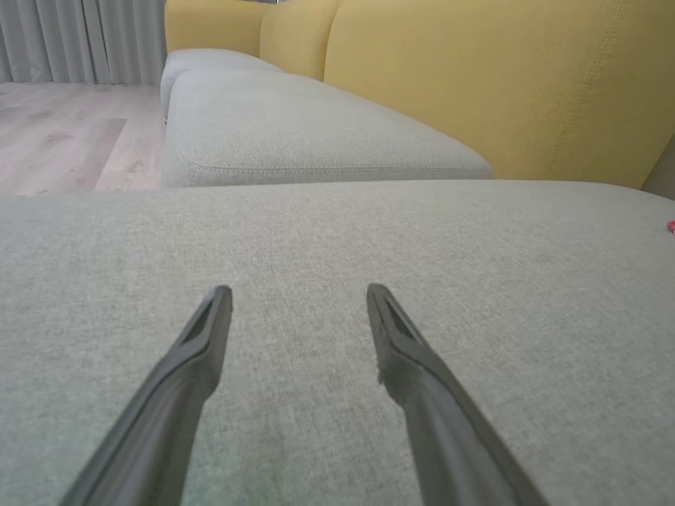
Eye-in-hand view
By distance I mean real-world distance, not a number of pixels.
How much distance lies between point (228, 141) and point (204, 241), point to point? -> 13.3in
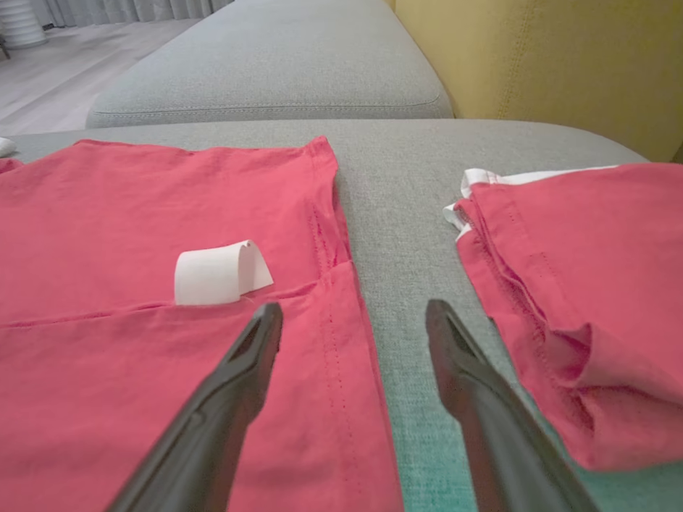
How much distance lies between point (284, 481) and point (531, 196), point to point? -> 6.8in
